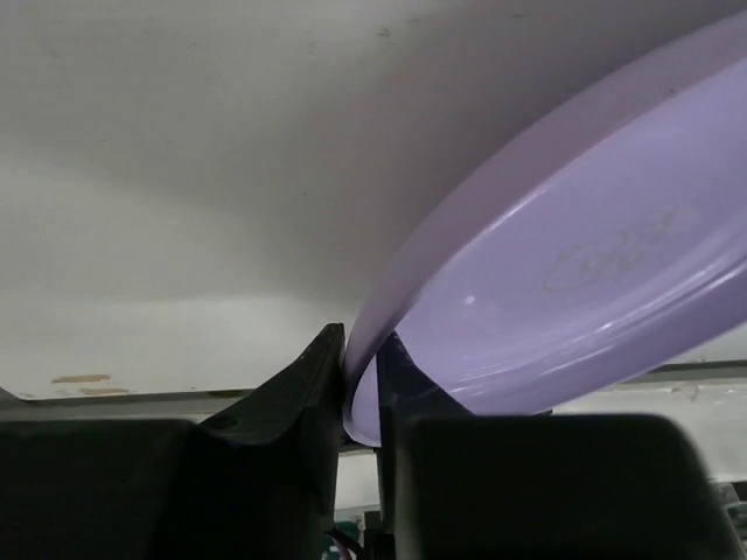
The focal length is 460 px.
Sideways, where's the pink plate at [581, 261] compared to the fingertips? No need to be exact. Reply in plain English. The lateral move that lines the hand up with the pink plate at [581, 261] is 8 cm right.
If the end effector travels 1.3 cm straight along where it's pointed, does it stop short of the pink plate at [581, 261]? Yes
